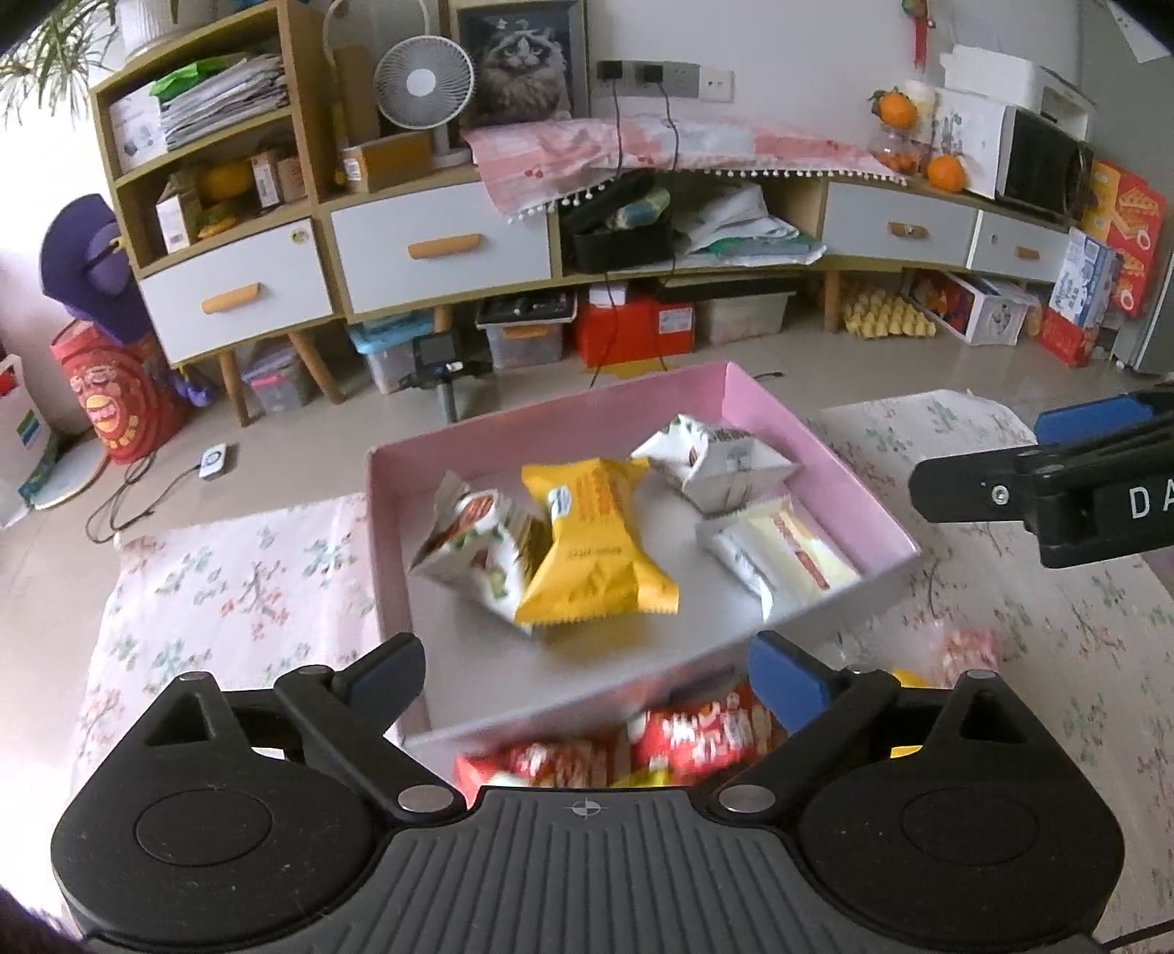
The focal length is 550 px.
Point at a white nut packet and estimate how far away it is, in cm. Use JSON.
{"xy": [715, 465], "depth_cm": 28.8}
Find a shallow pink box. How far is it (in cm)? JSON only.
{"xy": [495, 687], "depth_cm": 24.6}
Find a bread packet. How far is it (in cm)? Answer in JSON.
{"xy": [596, 571], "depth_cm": 24.2}
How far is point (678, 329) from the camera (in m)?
1.036
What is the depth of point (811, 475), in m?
0.306
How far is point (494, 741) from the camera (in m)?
0.194
